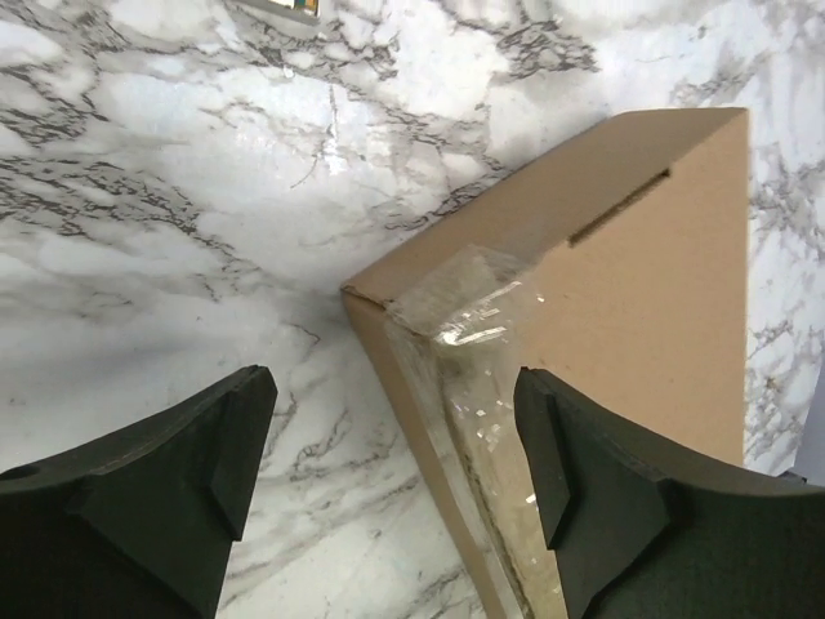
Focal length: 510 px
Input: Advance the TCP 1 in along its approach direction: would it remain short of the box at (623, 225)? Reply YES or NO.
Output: YES
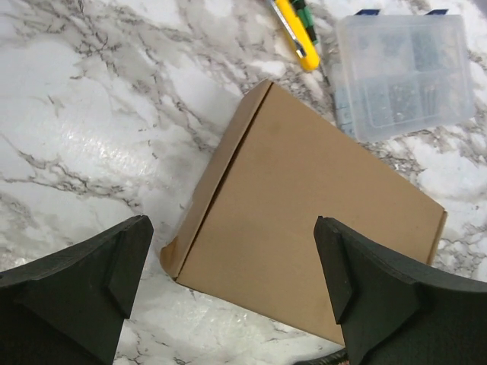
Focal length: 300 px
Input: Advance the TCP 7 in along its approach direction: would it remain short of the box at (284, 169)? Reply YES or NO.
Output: NO
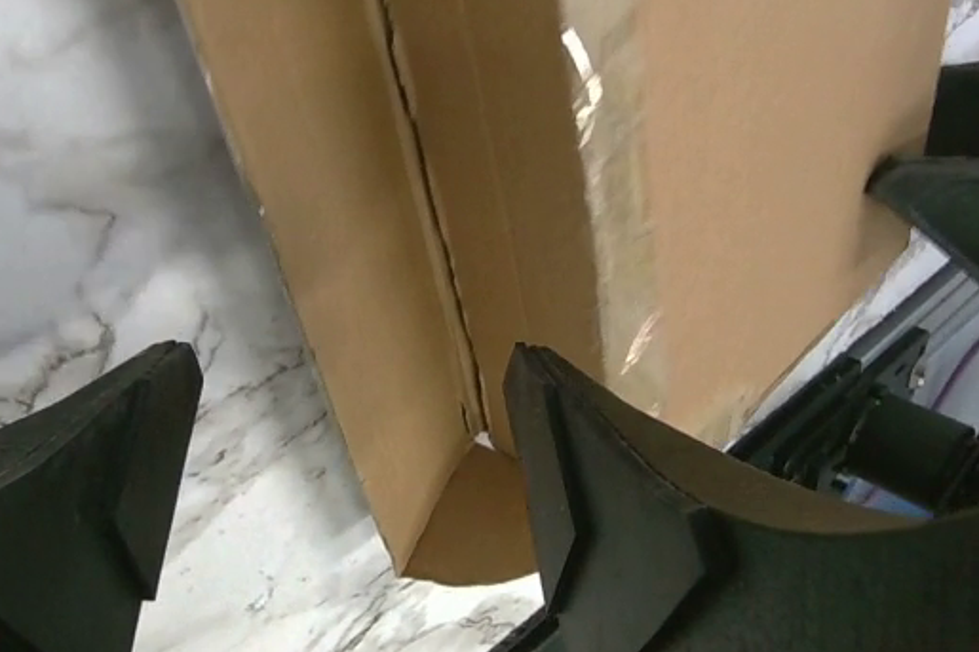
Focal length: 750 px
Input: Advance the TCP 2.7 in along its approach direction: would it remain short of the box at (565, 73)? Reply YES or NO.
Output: NO
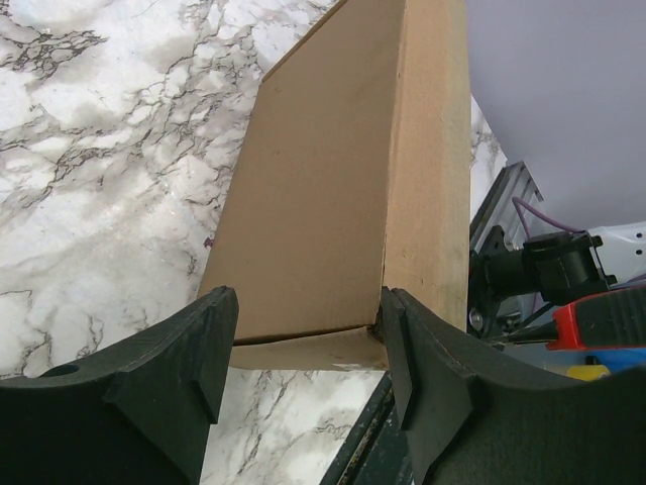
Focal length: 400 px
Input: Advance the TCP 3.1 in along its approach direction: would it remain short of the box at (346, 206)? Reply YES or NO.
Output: NO
